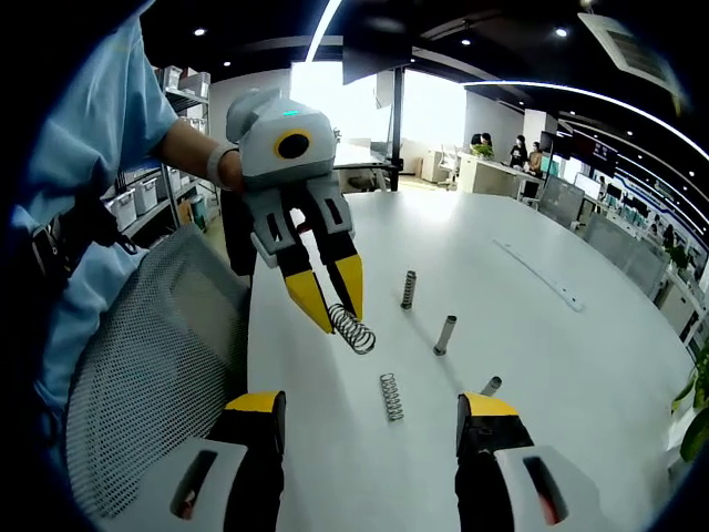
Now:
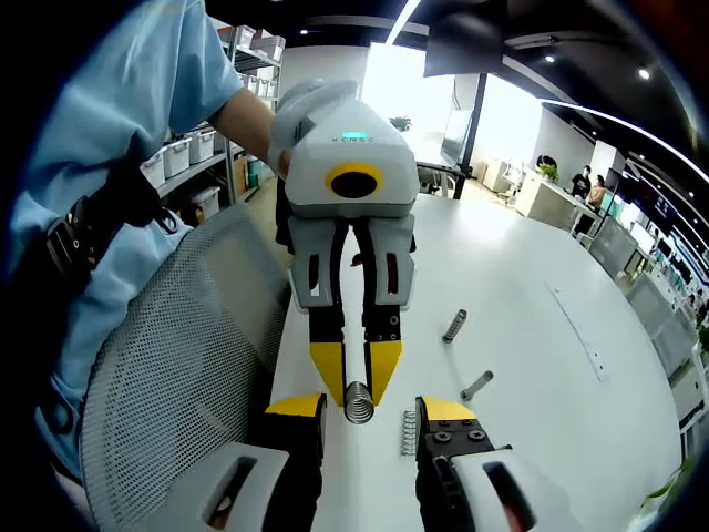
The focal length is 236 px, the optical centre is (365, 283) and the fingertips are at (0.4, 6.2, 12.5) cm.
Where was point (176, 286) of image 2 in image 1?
[142, 301]
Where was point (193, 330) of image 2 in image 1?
[163, 344]
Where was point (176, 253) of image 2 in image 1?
[138, 271]
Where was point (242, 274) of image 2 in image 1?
[201, 290]
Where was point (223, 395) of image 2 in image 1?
[198, 403]
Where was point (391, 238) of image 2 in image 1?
[325, 189]
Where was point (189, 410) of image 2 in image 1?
[169, 420]
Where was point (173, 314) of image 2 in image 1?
[142, 327]
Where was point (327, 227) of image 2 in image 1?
[274, 193]
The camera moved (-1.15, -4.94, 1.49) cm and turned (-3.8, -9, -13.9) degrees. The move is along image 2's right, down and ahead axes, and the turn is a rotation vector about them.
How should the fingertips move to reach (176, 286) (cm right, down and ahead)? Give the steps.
Match in image 1: (142, 301)
Lens distortion: too large to triangulate
Estimated depth ≈ 19.2 cm
Right of the camera ≈ -20.1 cm
Down from the camera ≈ 0.3 cm
From the fingertips = (right, down, depth) − fingertips = (-20.1, 0.3, 19.2) − (0.4, 6.2, 12.5) = (-20.5, -5.9, 6.7) cm
Between the fingers? no
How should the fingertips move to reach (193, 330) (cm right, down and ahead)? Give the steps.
Match in image 1: (163, 344)
Lens distortion: too large to triangulate
Estimated depth ≈ 20.1 cm
Right of the camera ≈ -18.5 cm
Down from the camera ≈ 5.1 cm
From the fingertips = (right, down, depth) − fingertips = (-18.5, 5.1, 20.1) − (0.4, 6.2, 12.5) = (-18.9, -1.1, 7.6) cm
Between the fingers? no
